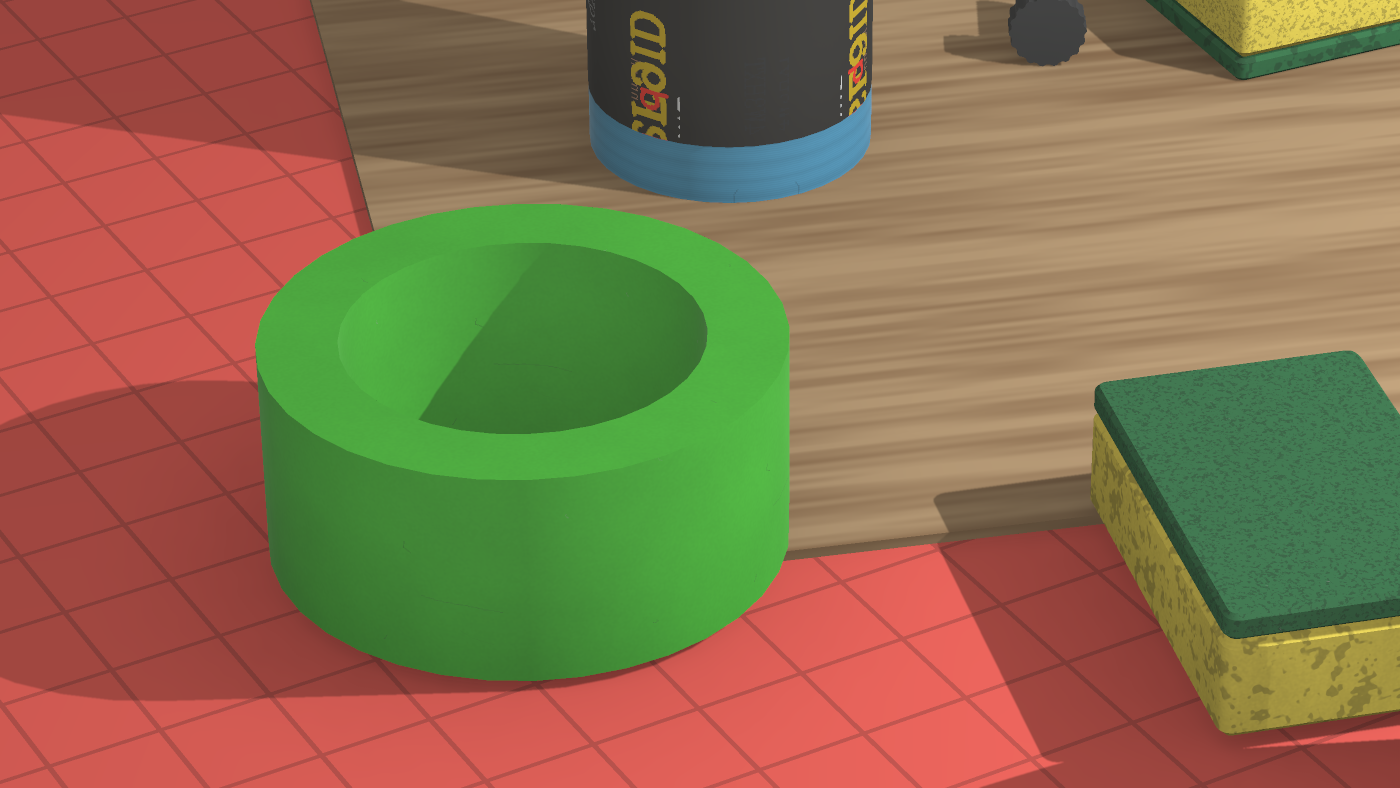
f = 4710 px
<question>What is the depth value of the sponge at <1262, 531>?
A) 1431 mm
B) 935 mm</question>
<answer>B</answer>
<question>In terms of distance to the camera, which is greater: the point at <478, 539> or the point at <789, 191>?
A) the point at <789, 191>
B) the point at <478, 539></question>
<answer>A</answer>
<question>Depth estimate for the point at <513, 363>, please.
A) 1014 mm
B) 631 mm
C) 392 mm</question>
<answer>A</answer>
